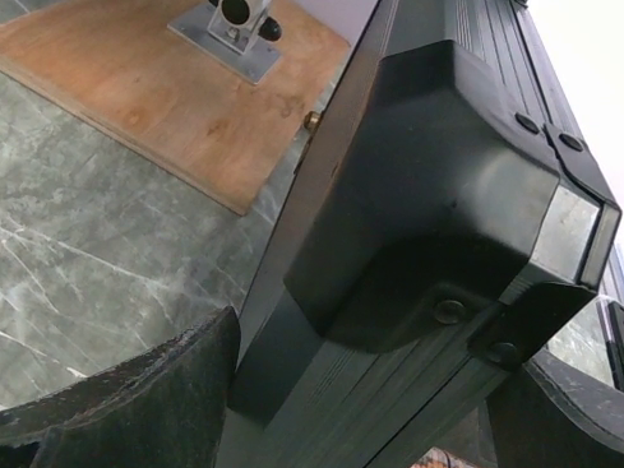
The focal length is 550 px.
1. Is the spot at pixel (46, 167) nearer than 40 inches to the camera or not? Reply YES or NO.
YES
2. How much greater is the camera distance to the spot at pixel (577, 22) than to the spot at pixel (206, 92) in inches?
6.7 inches
3. Compute the norm of the vector from the spot at pixel (290, 92) to the spot at pixel (373, 274). I need it in inches.
21.1 inches
4. What's the spatial distance between the spot at pixel (498, 134) and the spot at pixel (206, 92) in inches?
18.2 inches
5. How far off is the spot at pixel (290, 92) from whoever took this picture in inches?
23.9 inches
